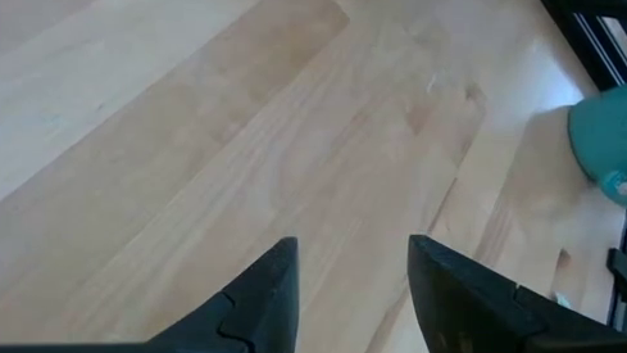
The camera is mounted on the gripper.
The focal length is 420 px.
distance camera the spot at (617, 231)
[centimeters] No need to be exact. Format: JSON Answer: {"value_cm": 45}
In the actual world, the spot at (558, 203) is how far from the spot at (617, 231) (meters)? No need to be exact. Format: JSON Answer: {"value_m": 0.12}
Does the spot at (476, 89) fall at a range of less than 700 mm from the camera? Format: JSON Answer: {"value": true}
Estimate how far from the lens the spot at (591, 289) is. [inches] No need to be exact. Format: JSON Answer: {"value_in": 15}
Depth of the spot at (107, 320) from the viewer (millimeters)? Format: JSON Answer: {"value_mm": 172}
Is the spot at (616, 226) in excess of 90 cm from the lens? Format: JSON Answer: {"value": false}
